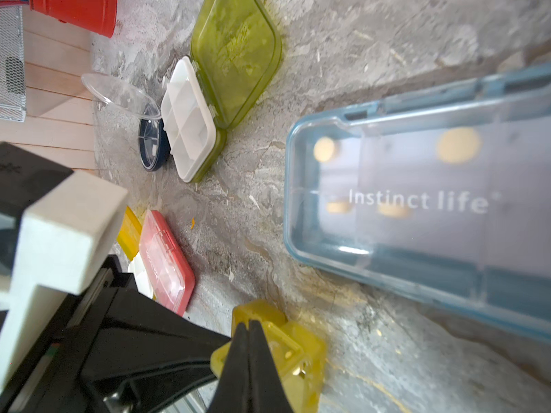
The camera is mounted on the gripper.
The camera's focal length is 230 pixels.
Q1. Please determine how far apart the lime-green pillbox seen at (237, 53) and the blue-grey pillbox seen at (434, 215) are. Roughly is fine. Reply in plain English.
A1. Around 163mm, point to point.

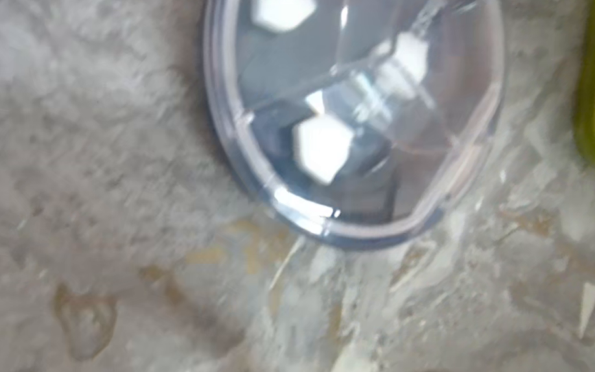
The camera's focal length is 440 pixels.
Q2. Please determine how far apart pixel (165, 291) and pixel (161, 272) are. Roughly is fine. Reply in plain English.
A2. Around 4mm, point to point.

